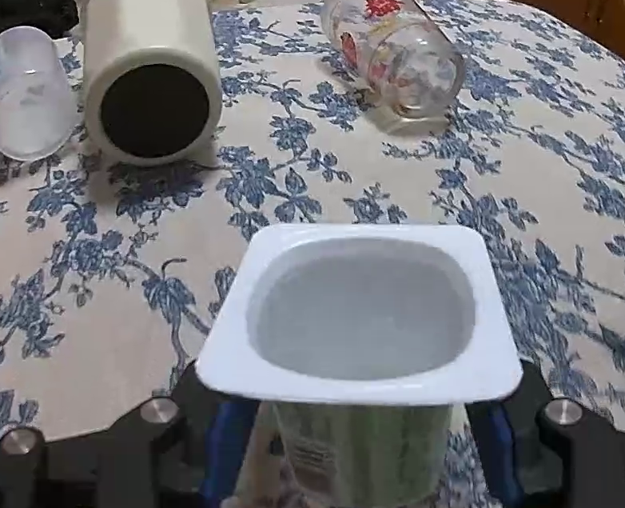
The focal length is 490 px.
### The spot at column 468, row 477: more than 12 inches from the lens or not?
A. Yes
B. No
B

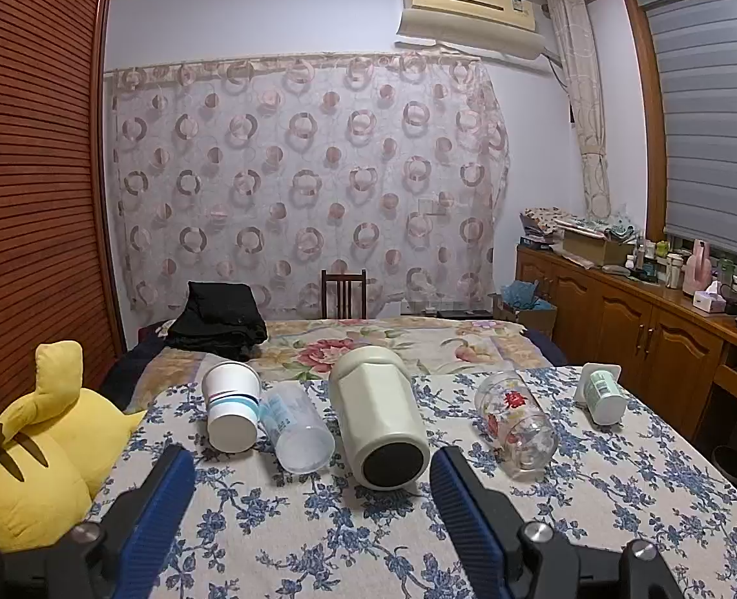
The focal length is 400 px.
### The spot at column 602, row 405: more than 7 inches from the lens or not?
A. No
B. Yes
B

